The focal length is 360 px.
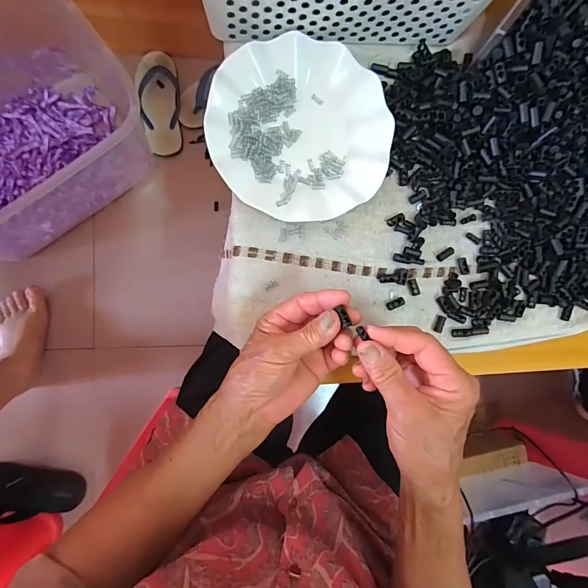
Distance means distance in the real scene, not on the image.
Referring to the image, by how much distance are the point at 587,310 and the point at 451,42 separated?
33.2 centimetres

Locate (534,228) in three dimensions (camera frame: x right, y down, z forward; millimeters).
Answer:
(263, -71, 393)

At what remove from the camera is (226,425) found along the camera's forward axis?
29.5cm

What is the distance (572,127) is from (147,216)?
0.783 meters

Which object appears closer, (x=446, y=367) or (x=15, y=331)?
(x=446, y=367)

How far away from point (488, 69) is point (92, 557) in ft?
1.805

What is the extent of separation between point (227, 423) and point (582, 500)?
599 millimetres

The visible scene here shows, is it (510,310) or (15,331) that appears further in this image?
(15,331)

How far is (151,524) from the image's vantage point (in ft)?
0.958

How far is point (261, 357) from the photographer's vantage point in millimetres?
291

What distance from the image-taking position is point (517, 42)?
0.332 metres

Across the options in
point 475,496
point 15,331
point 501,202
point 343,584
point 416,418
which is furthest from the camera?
point 15,331

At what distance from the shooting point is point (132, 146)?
797mm

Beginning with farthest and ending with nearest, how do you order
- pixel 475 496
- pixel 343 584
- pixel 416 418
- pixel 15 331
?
pixel 15 331
pixel 475 496
pixel 343 584
pixel 416 418

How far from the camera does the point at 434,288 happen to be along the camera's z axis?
15.48 inches

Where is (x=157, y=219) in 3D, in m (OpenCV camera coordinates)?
(-0.321, -0.175, 0.849)

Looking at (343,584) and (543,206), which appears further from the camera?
(543,206)

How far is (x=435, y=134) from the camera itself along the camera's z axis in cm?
37.5

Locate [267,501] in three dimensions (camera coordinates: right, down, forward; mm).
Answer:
(-26, 210, 364)

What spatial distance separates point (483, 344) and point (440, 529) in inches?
7.80

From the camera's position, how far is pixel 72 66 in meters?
0.784

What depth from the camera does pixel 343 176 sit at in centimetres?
37.5

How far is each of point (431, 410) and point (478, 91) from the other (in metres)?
0.311
